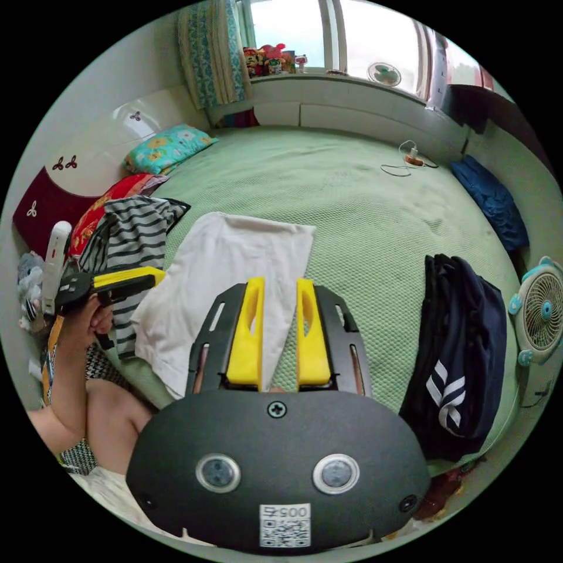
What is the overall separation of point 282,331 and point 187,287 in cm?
18.7

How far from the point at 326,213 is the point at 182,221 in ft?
1.23

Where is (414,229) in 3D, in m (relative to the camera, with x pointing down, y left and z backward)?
(-0.138, -0.321, -0.310)

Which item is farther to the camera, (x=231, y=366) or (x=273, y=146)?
(x=273, y=146)

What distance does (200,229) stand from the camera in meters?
0.33

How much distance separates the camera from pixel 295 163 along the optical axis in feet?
1.65

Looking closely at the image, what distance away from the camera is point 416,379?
166mm

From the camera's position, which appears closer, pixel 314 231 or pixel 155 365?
pixel 155 365

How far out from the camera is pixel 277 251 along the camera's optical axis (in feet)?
0.97

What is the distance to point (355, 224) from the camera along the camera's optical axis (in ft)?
1.07

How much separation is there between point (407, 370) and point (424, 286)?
15.8 centimetres

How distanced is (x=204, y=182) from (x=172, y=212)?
8.93 inches

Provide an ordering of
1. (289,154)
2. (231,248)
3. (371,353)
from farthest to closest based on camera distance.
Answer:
1. (289,154)
2. (231,248)
3. (371,353)

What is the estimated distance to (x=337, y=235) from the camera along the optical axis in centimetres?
31.7

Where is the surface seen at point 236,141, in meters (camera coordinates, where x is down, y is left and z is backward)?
(-0.878, 0.286, -0.744)

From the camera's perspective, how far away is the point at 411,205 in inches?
14.21

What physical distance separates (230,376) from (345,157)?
2.651 feet

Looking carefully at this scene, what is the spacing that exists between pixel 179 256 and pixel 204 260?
2.71 inches

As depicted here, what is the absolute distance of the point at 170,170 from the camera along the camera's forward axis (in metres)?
0.62

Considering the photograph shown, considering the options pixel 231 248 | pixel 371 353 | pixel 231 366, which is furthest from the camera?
pixel 231 248

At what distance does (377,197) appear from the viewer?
371mm

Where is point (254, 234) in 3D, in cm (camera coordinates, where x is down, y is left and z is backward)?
(-10.3, 5.7, -32.0)

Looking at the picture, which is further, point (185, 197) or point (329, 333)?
point (185, 197)
